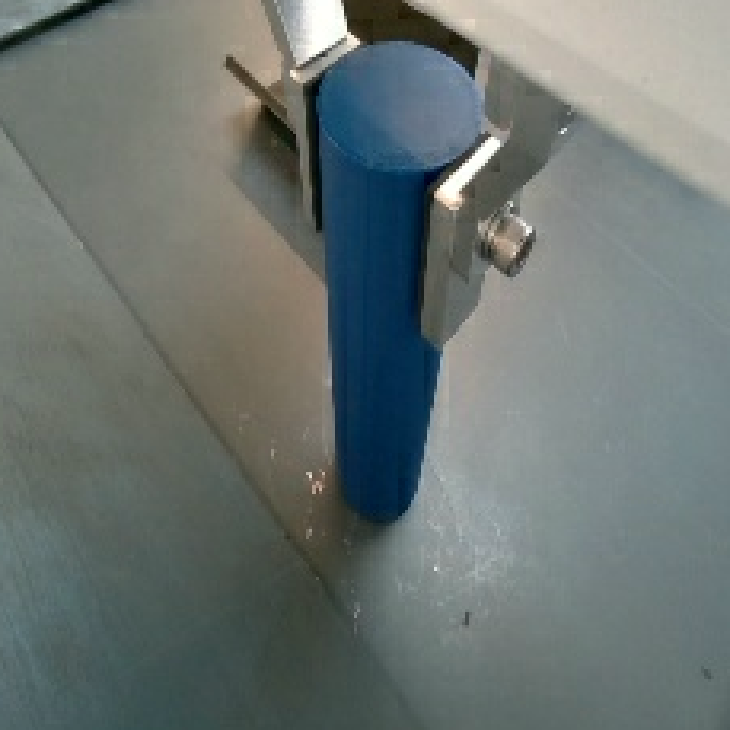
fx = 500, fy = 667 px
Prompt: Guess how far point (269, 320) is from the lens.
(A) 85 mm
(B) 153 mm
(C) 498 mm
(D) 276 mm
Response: D

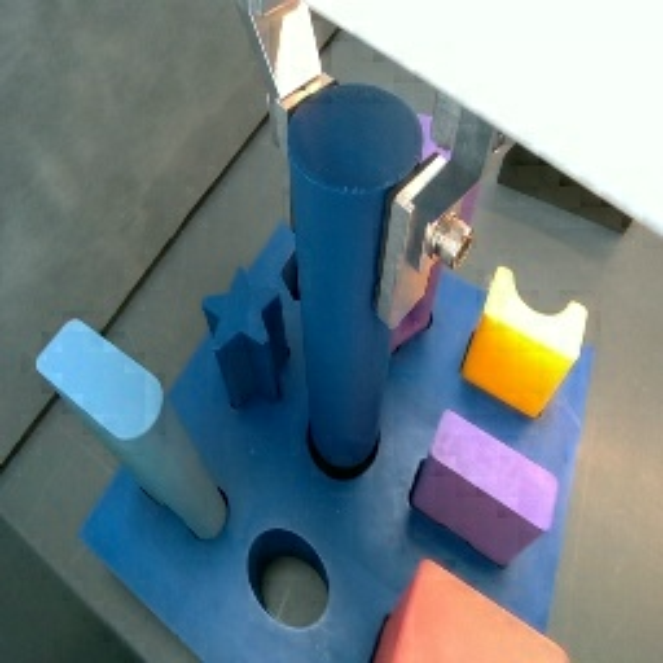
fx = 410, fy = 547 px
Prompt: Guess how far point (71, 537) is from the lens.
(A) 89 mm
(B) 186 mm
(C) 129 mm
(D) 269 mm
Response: D

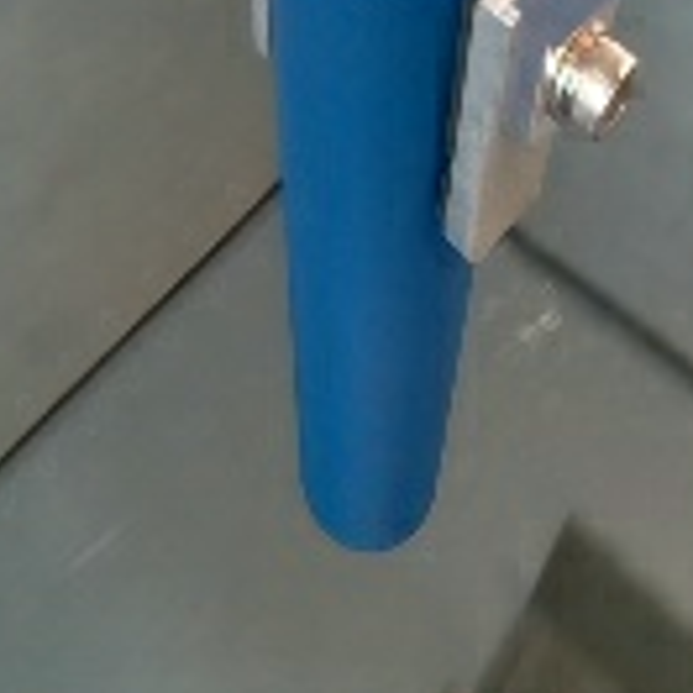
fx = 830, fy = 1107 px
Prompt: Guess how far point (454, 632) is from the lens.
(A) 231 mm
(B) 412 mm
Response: B

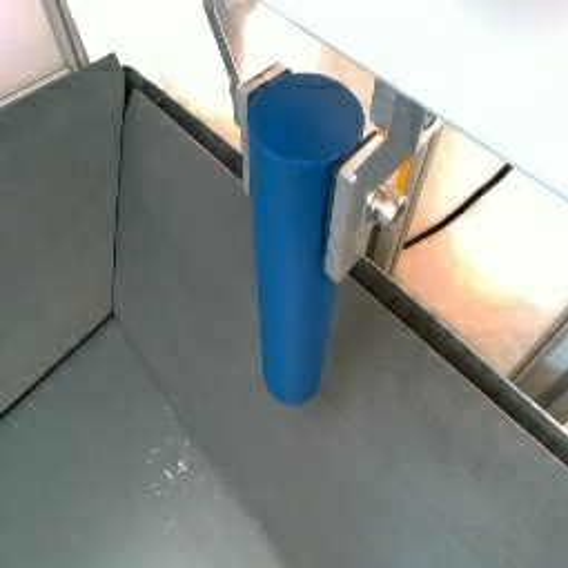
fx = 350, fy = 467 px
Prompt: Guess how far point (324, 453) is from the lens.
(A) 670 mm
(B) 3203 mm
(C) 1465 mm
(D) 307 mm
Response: D

